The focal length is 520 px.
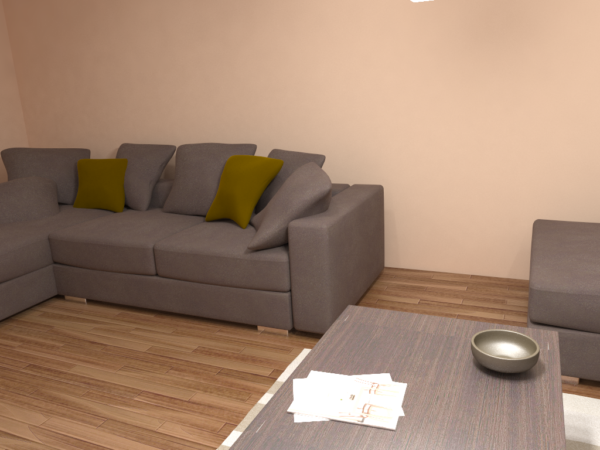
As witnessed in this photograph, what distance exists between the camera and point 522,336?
6.02 ft

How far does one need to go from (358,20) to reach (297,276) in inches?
84.2

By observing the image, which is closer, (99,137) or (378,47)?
(378,47)

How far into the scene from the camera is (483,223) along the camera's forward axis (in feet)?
13.2

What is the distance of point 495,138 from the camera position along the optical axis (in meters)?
3.83

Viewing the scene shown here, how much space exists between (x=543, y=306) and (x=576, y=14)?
6.85 feet

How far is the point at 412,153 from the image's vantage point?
4.11 metres

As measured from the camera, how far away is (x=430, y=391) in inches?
65.9

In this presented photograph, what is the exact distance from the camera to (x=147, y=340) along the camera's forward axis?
11.0ft

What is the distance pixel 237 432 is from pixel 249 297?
1.05 metres

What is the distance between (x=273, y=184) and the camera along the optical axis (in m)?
3.87

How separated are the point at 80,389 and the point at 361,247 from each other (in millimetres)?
1934

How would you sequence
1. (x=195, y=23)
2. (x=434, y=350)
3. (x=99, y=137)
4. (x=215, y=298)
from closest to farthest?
(x=434, y=350)
(x=215, y=298)
(x=195, y=23)
(x=99, y=137)

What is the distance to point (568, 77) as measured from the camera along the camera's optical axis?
11.6ft

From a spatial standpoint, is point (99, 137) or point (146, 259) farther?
point (99, 137)

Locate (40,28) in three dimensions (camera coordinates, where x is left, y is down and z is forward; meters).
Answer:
(2.67, -2.02, 5.33)

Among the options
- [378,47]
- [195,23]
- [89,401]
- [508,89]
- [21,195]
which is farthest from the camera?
[195,23]

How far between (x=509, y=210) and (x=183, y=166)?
2596 millimetres

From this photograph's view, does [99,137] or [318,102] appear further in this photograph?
[99,137]

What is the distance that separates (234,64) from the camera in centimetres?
455

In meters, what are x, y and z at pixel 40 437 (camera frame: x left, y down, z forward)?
(1.22, 1.00, 2.44)

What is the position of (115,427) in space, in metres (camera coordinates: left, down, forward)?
(0.88, 0.97, 2.49)

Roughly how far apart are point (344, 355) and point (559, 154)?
2.63m
